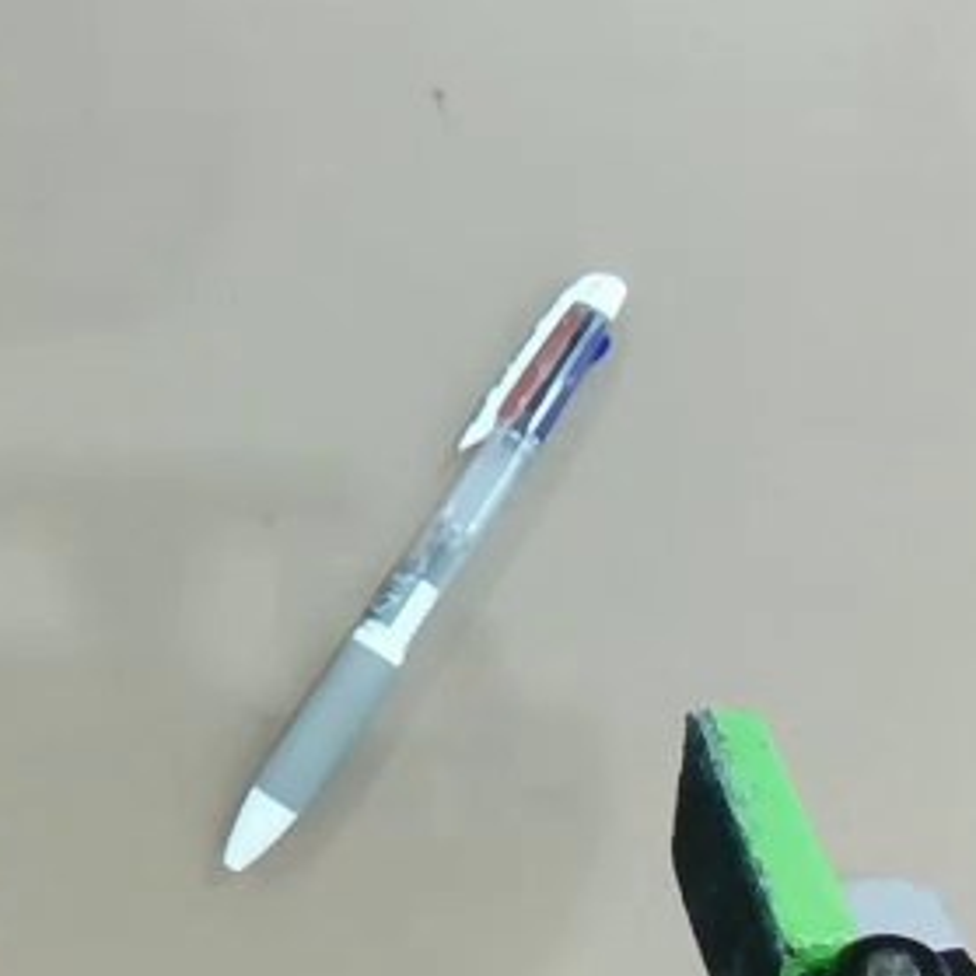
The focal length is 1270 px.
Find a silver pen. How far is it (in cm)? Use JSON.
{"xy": [526, 400], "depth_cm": 25.1}
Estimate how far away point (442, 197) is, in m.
0.259
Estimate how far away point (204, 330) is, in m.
0.250
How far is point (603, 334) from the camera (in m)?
0.255
